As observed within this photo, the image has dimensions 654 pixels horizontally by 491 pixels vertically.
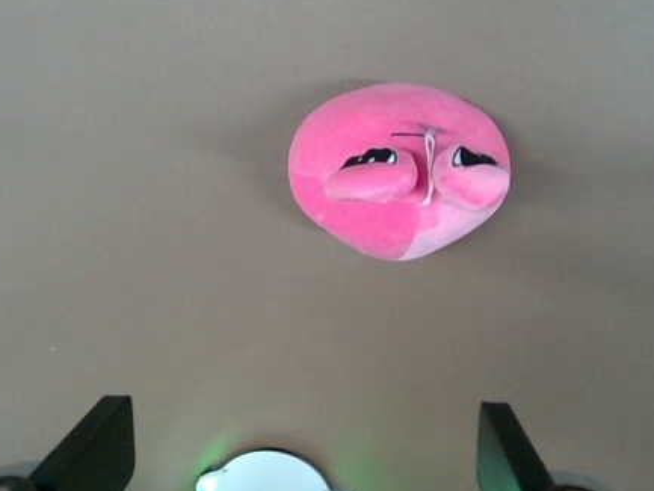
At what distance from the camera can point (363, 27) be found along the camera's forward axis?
1.742 ft

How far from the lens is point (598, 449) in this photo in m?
0.657

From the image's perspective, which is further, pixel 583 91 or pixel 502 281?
pixel 502 281

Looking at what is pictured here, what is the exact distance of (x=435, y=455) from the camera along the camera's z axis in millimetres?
685

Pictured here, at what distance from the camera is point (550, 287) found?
0.598 metres

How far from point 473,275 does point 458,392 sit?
140mm

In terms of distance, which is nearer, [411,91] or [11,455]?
[411,91]

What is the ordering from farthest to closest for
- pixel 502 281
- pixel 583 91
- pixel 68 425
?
pixel 68 425 > pixel 502 281 > pixel 583 91

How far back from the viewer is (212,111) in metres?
0.574

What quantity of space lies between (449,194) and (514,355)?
0.976 feet

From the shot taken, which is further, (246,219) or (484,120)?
(246,219)

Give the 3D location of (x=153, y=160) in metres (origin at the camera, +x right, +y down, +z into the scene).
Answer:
(-0.177, -0.087, 0.598)

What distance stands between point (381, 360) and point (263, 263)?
16.8 cm

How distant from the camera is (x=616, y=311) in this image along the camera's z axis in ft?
1.966

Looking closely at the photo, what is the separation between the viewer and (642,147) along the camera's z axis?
0.540 metres

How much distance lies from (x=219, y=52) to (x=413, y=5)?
0.613ft

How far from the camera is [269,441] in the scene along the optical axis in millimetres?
703

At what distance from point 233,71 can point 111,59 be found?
122mm

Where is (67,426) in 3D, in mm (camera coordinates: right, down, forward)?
(-317, 221, 730)

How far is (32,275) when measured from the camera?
0.661 m

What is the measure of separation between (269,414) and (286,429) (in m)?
0.027

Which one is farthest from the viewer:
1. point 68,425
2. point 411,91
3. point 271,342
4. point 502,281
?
point 68,425

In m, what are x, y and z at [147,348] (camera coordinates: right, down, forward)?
(-0.204, 0.116, 0.677)
